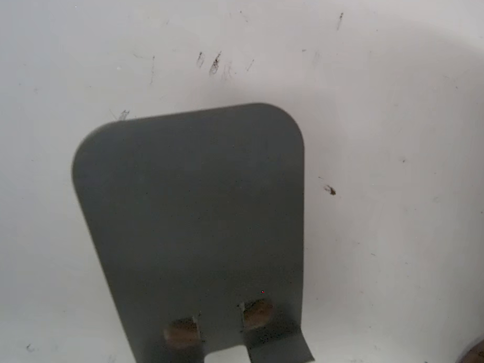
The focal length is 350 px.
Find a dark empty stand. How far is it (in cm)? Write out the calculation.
Pixel: (196, 238)
Endpoints: (105, 275), (303, 216)
Apparent span = √((303 - 105)² + (275 - 216)²) = 207 px
Actual span ≈ 6.8 cm
Depth = focal length × actual span / apparent span = 350 × 6.8 / 207 = 11.5 cm
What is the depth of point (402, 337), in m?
0.183
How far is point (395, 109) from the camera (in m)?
0.221
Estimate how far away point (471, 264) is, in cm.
19.9
